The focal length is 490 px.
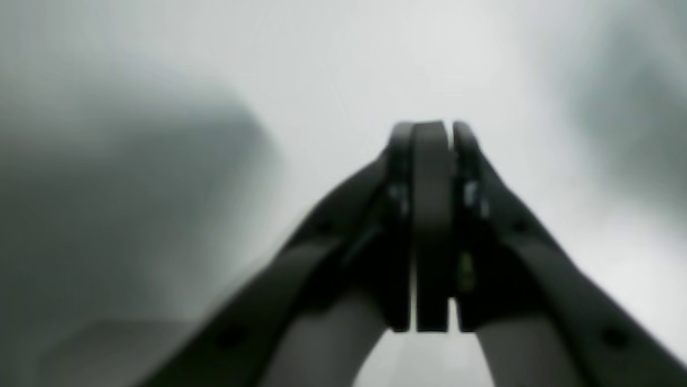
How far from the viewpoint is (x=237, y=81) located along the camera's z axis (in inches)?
6.99

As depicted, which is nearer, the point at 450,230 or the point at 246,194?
the point at 450,230

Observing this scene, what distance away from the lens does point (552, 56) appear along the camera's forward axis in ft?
0.558

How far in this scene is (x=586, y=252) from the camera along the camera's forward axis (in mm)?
171

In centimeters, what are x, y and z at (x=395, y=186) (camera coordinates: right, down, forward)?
(1.0, -0.1, 9.4)

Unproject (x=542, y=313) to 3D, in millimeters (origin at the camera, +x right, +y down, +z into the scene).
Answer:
(28, 17, 67)

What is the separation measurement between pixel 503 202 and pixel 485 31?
0.106 metres

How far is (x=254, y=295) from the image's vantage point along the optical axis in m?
0.075

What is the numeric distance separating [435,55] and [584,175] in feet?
0.233

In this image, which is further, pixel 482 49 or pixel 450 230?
pixel 482 49

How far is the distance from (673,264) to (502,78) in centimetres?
9.5

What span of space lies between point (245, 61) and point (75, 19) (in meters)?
0.059

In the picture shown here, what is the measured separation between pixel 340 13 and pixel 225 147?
0.062 metres

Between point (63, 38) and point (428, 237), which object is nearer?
point (428, 237)

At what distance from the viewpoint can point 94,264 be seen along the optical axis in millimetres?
183

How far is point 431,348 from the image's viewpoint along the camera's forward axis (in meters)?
0.175

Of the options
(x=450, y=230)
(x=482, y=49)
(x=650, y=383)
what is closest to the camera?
(x=650, y=383)

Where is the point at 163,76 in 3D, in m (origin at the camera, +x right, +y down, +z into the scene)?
(-0.061, -0.041, 0.179)

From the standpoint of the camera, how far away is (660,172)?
169 mm

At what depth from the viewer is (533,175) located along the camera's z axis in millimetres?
172

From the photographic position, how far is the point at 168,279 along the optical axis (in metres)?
0.181

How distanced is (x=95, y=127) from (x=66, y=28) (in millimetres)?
36

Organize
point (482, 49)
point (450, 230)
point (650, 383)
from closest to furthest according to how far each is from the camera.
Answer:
point (650, 383) → point (450, 230) → point (482, 49)
